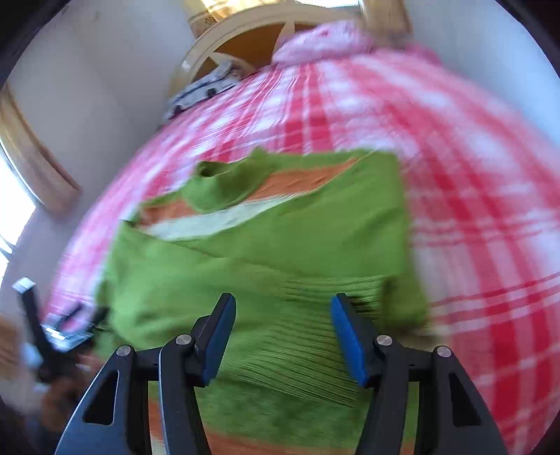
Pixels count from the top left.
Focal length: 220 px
At which pixel can you see the sweater, and how far away, in centimetres? -> (280,245), 16.8 cm
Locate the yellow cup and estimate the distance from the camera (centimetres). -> Not in view
